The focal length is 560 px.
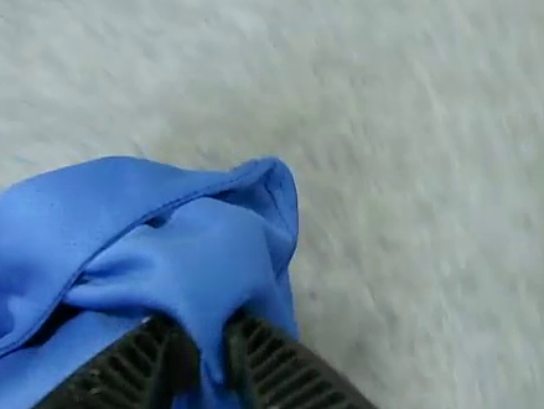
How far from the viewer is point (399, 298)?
13.46 inches

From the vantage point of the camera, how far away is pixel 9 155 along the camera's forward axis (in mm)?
330

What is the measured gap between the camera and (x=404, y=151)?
1.231 ft

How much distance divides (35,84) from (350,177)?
20.6 centimetres

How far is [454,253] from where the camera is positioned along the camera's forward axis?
358 mm

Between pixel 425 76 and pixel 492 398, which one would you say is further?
pixel 425 76

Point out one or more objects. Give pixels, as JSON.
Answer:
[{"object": "blue shirt", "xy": [141, 258]}]

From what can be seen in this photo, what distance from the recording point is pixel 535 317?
0.354m

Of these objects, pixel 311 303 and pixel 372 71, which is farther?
pixel 372 71

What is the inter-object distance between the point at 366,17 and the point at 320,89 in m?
0.067

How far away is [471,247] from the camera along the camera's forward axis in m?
0.361

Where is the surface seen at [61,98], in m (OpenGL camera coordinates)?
(-0.132, 0.066, -0.347)

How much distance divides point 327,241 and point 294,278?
0.104 ft

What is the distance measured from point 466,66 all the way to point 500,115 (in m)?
0.042

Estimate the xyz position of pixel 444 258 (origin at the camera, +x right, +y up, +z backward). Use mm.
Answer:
(105, -33, -355)

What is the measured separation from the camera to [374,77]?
389 mm

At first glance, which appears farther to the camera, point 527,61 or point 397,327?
point 527,61

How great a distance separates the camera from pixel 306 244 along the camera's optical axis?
34.2cm
